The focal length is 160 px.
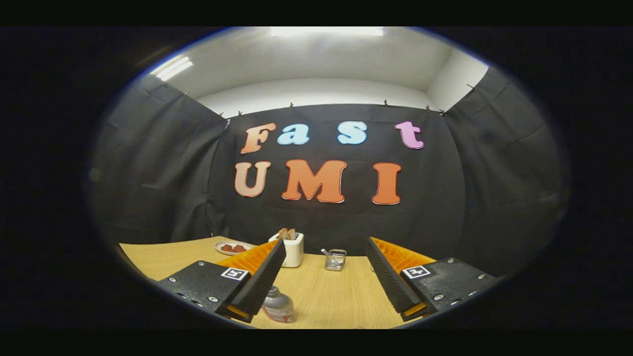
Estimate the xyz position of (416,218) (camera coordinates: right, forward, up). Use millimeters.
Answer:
(590, 865, -240)

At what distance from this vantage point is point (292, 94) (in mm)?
1548

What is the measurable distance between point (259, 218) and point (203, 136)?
857mm

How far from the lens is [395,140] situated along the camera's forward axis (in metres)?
0.974

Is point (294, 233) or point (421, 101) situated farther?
point (421, 101)

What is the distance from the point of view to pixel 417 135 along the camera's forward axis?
37.60 inches

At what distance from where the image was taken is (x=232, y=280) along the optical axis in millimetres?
65

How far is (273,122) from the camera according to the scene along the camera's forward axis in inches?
45.09

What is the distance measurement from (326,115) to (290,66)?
1280mm

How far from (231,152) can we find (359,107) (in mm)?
1082

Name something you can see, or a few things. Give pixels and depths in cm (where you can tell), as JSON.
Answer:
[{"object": "small wire basket", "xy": [335, 259]}, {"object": "white toaster", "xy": [293, 248], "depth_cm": 62.3}, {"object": "small bottle", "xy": [278, 304]}, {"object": "small plate", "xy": [233, 244], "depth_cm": 85.7}, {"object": "wooden table", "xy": [336, 296], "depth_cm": 41.1}]

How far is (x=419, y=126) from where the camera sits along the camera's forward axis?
96.7 centimetres

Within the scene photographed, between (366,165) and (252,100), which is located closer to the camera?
(366,165)

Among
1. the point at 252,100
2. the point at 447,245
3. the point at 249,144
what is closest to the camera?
the point at 447,245

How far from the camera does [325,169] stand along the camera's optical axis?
3.294ft

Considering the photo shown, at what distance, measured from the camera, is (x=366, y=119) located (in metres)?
1.031

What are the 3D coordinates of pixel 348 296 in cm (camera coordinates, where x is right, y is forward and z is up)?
(9.1, 41.4, -43.1)

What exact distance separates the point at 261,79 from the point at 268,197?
6.234 ft
